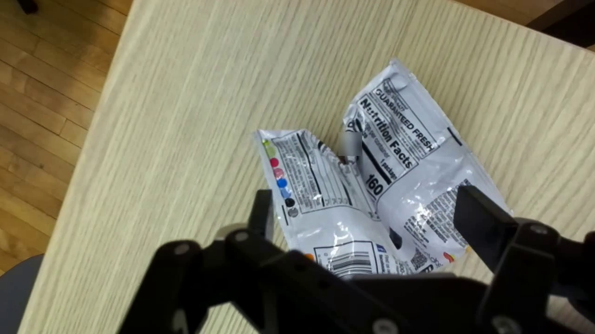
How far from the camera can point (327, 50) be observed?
20.9 centimetres

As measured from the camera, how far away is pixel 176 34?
8.62 inches

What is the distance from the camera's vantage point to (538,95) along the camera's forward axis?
197 millimetres

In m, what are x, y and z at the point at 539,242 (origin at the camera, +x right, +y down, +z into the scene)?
(0.073, 0.025, 0.104)

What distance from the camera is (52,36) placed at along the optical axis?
1011 mm

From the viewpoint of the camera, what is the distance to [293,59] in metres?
0.212

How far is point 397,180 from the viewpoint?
7.20 inches

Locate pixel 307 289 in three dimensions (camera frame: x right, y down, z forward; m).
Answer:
(0.002, 0.030, 0.082)

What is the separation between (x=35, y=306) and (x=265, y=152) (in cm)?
20.9

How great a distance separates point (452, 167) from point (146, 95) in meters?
0.193

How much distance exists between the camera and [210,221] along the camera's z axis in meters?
0.223

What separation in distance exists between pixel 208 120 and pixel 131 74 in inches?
2.39

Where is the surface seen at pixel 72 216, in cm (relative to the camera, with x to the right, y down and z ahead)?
(-15.7, 3.7, 23.4)

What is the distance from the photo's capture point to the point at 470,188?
0.493ft

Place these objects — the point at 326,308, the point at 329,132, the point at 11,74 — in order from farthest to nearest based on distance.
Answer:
the point at 11,74, the point at 329,132, the point at 326,308

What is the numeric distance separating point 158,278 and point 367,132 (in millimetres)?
117

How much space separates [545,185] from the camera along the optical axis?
19.9cm

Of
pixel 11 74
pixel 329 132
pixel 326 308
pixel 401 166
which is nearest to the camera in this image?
pixel 326 308

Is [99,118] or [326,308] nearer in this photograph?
[326,308]

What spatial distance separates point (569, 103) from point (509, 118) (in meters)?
0.033

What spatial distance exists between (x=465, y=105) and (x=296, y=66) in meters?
0.104

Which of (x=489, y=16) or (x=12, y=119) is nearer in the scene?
(x=489, y=16)
